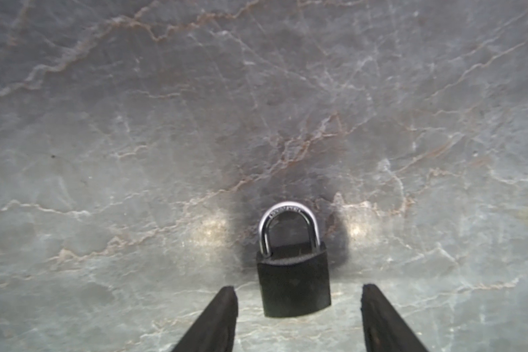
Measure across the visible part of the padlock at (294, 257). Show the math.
Real span ≈ 3.1 cm
Opposite edges: (256, 263), (326, 254)
Span in pixels = √((326 - 256)² + (263 - 254)²) = 71 px
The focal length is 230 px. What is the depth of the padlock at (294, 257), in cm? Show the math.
Distance from the camera = focal length · real span / span in pixels = 230 · 3.1 / 71 = 10.0 cm
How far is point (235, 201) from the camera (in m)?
0.101
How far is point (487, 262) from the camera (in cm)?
11.8
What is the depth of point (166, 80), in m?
0.088
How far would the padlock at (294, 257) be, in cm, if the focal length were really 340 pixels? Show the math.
Distance from the camera = focal length · real span / span in pixels = 340 · 3.1 / 71 = 14.8 cm
